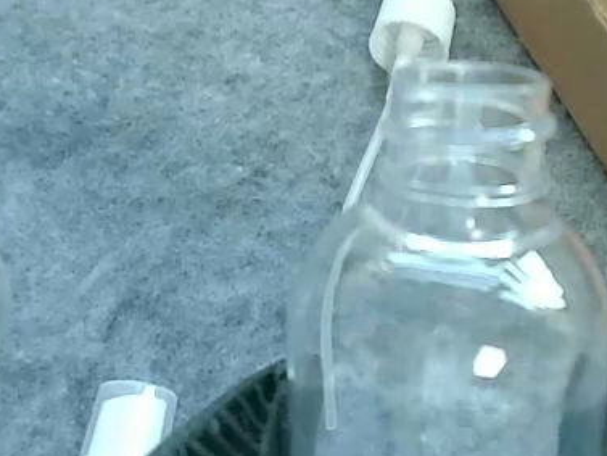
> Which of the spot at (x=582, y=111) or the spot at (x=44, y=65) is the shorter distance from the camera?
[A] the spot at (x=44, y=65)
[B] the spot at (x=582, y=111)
B
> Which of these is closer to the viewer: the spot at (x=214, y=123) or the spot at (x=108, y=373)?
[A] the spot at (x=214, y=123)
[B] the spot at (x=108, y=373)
B
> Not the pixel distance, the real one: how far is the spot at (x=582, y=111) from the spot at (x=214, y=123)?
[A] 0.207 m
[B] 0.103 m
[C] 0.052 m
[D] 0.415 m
B
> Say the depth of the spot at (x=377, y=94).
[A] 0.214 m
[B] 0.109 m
A
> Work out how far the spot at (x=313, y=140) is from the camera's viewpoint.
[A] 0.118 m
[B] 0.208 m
B
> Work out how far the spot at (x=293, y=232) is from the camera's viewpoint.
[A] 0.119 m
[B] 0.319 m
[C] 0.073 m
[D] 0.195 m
D
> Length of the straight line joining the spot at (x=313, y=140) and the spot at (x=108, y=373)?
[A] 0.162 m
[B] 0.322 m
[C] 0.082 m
C
